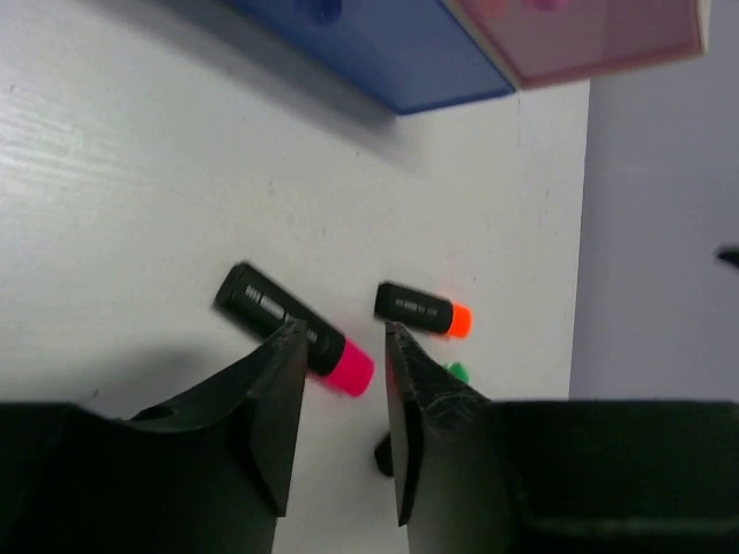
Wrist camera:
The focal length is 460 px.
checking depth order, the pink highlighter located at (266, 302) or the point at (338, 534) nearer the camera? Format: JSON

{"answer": "pink highlighter located at (266, 302)"}

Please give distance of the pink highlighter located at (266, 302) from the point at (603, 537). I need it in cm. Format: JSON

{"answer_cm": 18.4}

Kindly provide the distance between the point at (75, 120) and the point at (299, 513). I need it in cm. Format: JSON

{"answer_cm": 21.2}

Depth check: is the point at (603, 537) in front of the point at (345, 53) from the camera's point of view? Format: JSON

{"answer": true}

